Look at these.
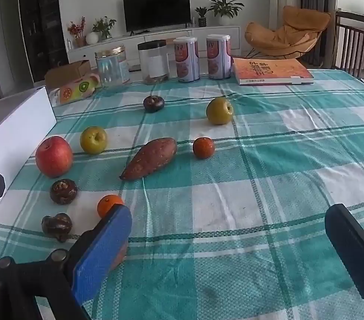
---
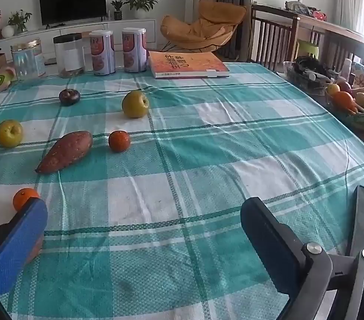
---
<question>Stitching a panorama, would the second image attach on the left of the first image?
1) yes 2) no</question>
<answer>2)</answer>
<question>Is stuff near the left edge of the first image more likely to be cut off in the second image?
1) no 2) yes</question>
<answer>2)</answer>
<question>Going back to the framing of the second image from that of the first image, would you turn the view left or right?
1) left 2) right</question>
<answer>2)</answer>
